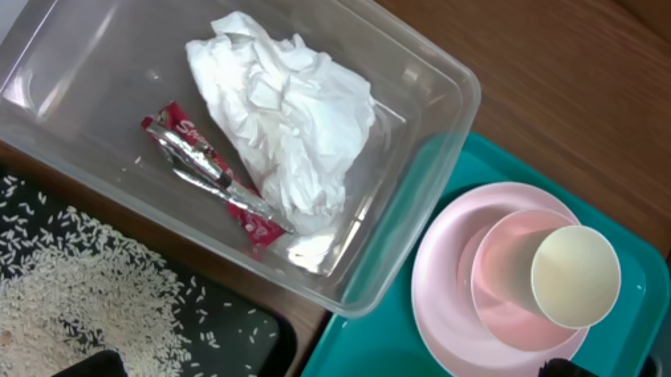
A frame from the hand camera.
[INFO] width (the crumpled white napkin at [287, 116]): 11.1 cm.
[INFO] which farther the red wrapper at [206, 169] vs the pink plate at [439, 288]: The pink plate.
